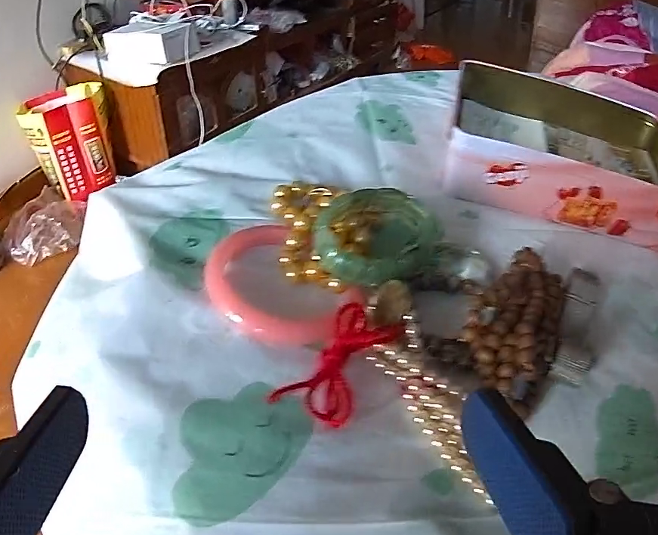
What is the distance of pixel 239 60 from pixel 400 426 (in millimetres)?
1286

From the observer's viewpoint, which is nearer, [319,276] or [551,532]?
[551,532]

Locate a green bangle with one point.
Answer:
[378, 241]

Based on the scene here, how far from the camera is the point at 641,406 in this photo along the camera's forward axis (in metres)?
0.186

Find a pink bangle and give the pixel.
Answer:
(269,324)

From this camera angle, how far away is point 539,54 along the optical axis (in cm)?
266.9

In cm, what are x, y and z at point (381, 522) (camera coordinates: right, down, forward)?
(2.0, 8.9, 14.5)

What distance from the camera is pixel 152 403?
170 mm

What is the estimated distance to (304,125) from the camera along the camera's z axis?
0.349 m

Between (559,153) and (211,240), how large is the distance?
29.5cm

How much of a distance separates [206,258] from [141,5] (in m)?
1.407

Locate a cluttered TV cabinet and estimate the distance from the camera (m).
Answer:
(223,56), 1.160 m

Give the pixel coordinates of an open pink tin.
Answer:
(571, 184)

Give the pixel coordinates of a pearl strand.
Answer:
[435, 419]

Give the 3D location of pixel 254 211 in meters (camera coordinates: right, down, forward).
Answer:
(-0.043, -0.032, 0.268)

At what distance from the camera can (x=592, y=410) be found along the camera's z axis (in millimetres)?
186

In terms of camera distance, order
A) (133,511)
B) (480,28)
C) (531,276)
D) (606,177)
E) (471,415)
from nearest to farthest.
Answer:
(471,415) → (133,511) → (531,276) → (606,177) → (480,28)

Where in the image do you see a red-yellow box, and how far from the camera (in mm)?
(69, 139), 1102 mm

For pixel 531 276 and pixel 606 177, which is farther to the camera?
pixel 606 177

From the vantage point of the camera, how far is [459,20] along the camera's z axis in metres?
3.101

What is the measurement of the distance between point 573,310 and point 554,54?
3.190 meters

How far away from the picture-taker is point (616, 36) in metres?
1.024

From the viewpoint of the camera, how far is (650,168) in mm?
343
